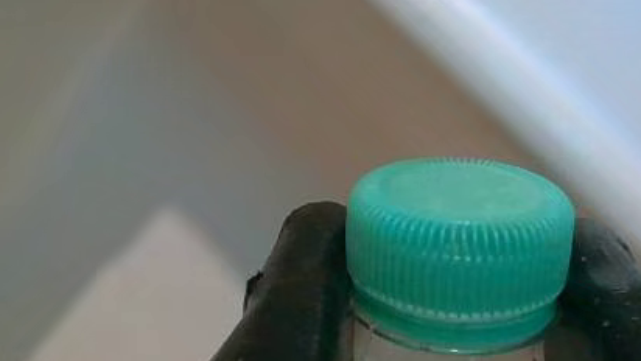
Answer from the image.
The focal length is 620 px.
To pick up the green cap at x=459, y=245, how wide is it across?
About 2.7 centimeters across.
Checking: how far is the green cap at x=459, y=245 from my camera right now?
Depth: 7.1 centimeters.
